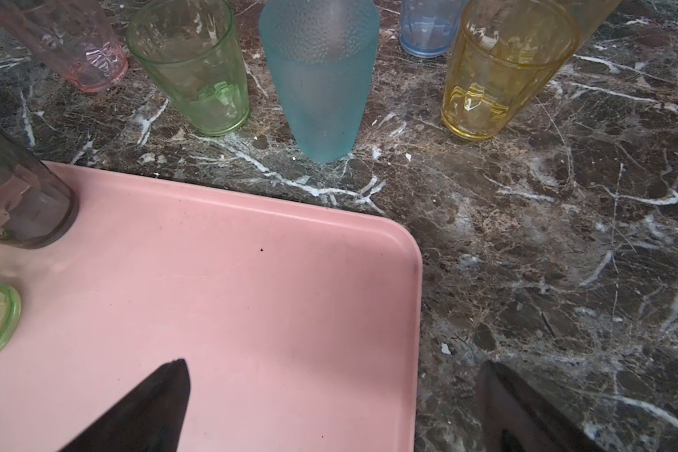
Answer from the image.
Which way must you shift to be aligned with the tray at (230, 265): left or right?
left
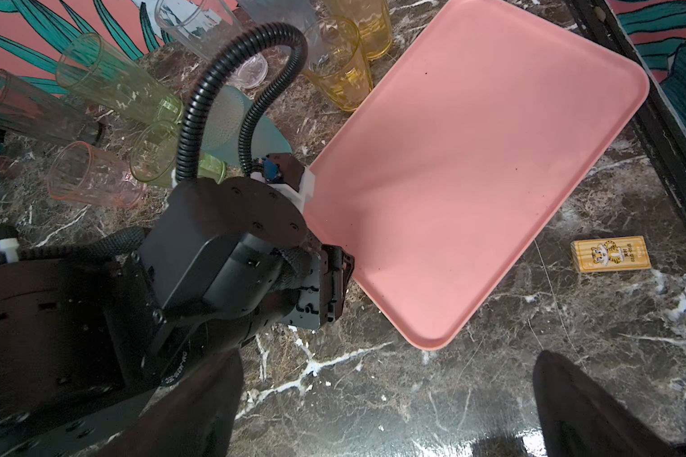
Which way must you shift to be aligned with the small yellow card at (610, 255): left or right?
right
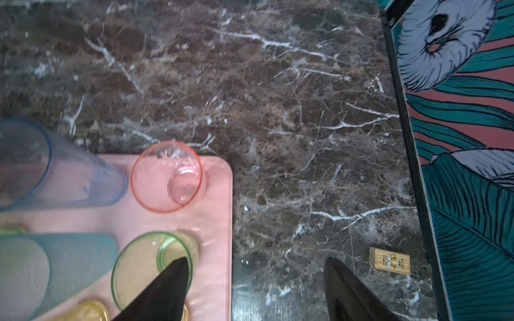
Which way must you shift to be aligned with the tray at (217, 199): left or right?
left
